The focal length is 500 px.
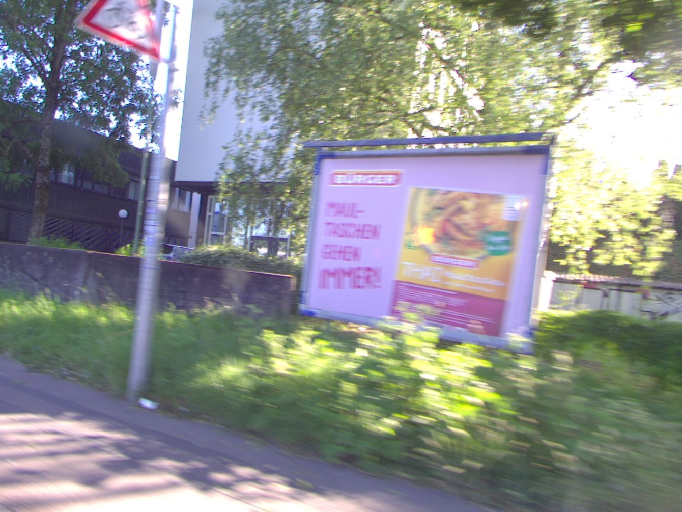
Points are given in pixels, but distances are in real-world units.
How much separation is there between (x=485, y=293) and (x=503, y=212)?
1.16 metres

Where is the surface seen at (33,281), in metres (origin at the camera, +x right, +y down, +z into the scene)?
(-5.76, 0.46, 8.89)

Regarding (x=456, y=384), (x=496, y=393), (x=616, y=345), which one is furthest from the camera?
(x=616, y=345)

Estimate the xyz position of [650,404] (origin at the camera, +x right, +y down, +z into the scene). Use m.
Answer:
(3.76, 1.75, 6.44)

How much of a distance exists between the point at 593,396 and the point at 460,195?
326 cm

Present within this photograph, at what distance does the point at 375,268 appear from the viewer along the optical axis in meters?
8.42

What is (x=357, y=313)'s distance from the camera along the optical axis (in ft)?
27.9

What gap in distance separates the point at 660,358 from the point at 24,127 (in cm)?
2675

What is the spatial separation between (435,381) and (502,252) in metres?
3.57

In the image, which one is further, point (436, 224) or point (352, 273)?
point (352, 273)

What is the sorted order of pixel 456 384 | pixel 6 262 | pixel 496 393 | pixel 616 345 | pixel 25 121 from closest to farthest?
pixel 456 384, pixel 496 393, pixel 616 345, pixel 6 262, pixel 25 121

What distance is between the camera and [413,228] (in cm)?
817

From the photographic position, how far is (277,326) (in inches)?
331

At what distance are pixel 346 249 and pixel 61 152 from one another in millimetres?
21872

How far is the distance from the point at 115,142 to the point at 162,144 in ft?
74.0

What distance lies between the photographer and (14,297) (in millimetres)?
7973

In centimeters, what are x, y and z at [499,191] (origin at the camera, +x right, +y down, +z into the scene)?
(230, -90, 767)

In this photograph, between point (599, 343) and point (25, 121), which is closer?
point (599, 343)

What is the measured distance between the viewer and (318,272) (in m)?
8.90

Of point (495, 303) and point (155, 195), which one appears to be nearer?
point (155, 195)

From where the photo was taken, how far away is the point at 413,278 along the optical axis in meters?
8.12

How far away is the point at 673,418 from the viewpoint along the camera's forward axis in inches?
227

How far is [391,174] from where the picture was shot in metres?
8.42
